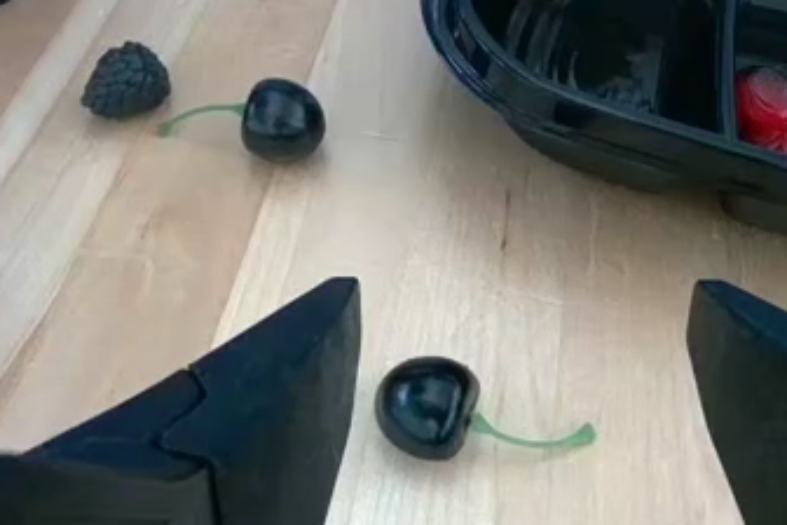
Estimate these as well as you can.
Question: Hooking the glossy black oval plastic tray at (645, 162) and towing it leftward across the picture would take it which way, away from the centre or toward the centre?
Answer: toward the centre

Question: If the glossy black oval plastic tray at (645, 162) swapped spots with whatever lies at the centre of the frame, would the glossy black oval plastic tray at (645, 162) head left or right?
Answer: left

